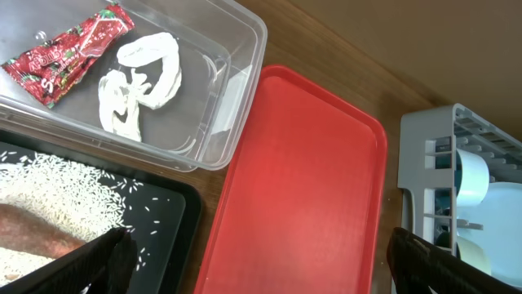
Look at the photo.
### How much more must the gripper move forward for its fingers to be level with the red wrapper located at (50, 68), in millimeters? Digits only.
212

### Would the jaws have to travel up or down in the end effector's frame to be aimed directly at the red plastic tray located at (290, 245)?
down

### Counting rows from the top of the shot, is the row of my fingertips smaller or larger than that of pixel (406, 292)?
smaller

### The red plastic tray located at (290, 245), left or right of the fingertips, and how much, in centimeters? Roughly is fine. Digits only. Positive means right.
+4

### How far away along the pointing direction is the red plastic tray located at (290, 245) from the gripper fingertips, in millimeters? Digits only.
220

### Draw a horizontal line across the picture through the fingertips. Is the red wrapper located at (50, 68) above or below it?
above

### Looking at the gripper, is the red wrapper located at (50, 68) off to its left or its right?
left

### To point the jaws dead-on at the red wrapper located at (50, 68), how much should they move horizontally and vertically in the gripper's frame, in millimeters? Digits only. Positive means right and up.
-221, +27

